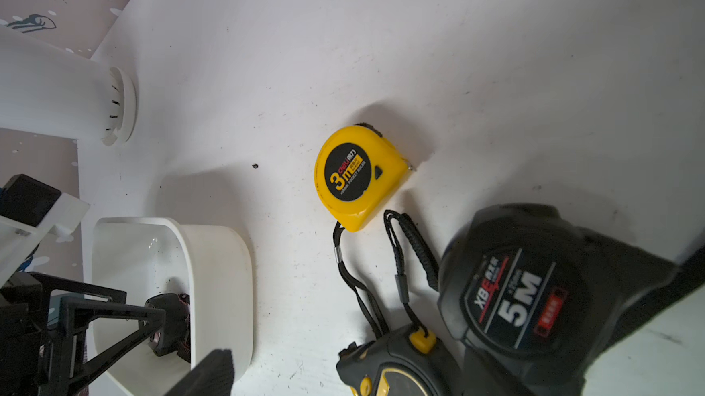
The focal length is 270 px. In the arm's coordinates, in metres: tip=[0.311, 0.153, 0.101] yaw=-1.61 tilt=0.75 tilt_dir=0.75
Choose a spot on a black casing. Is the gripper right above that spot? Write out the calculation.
Black casing: pixel (619, 272)
Where the gripper would land: (427, 299)
Offset right in the picture: about 0.082 m
Offset up in the picture: about 0.030 m
Picture right, in the arm's axes = (cos(yaw), sin(yaw)) = (cos(-1.61), sin(-1.61)) = (-0.039, -0.999)
Picture up, in the arm's axes = (-sin(yaw), cos(yaw)) = (0.999, -0.039)
Move = offset right * picture right + offset up * picture up = 0.082 * (-0.039, -0.999) + 0.030 * (0.999, -0.039) = (0.027, -0.083) m
Target = tip + move = (0.311, 0.153) + (0.027, -0.083) = (0.338, 0.070) m
Length of the move = sqrt(0.027^2 + (-0.083)^2) = 0.087 m
Lined up (within 0.02 m)? 0.087 >= 0.02, so no
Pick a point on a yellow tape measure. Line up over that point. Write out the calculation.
Yellow tape measure: pixel (362, 168)
Where the gripper would land: (427, 299)
Offset right in the picture: about -0.031 m
Offset up in the picture: about 0.077 m
Picture right, in the arm's axes = (cos(yaw), sin(yaw)) = (cos(-1.61), sin(-1.61)) = (-0.039, -0.999)
Picture up, in the arm's axes = (-sin(yaw), cos(yaw)) = (0.999, -0.039)
Move = offset right * picture right + offset up * picture up = -0.031 * (-0.039, -0.999) + 0.077 * (0.999, -0.039) = (0.078, 0.028) m
Target = tip + move = (0.311, 0.153) + (0.078, 0.028) = (0.389, 0.181) m
Length of the move = sqrt(0.078^2 + 0.028^2) = 0.083 m
Lined up already (within 0.02 m)? 0.083 >= 0.02, so no
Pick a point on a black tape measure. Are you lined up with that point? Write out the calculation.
Black tape measure: pixel (402, 376)
Where the gripper would land: (427, 299)
Offset right in the picture: about -0.003 m
Offset up in the picture: about -0.031 m
Picture right, in the arm's axes = (cos(yaw), sin(yaw)) = (cos(-1.61), sin(-1.61)) = (-0.039, -0.999)
Picture up, in the arm's axes = (-sin(yaw), cos(yaw)) = (0.999, -0.039)
Move = offset right * picture right + offset up * picture up = -0.003 * (-0.039, -0.999) + (-0.031) * (0.999, -0.039) = (-0.031, 0.004) m
Target = tip + move = (0.311, 0.153) + (-0.031, 0.004) = (0.280, 0.157) m
Length of the move = sqrt((-0.031)^2 + 0.004^2) = 0.031 m
Lined up (within 0.02 m)? 0.031 >= 0.02, so no
